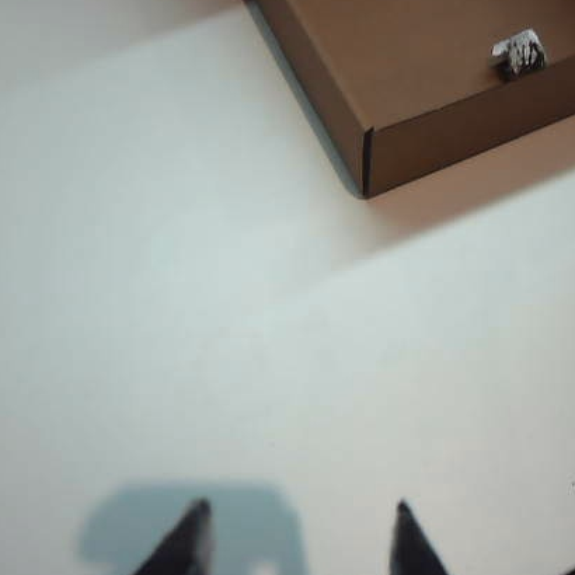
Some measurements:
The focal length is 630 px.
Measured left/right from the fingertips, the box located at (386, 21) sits 0.019 meters right.
